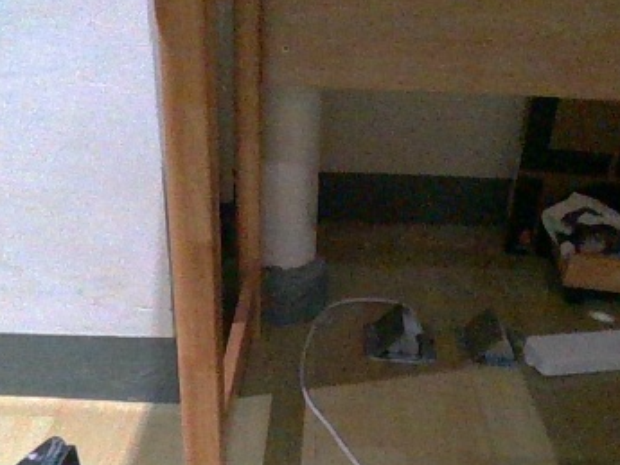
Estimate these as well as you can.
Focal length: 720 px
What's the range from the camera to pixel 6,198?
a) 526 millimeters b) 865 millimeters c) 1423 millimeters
b
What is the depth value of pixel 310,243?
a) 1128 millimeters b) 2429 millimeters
a
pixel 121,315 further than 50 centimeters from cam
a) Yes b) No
a
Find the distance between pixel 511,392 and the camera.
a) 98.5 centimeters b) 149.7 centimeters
a
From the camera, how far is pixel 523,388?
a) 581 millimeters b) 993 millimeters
b
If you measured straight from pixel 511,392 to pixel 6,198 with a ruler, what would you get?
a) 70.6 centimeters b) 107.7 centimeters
a
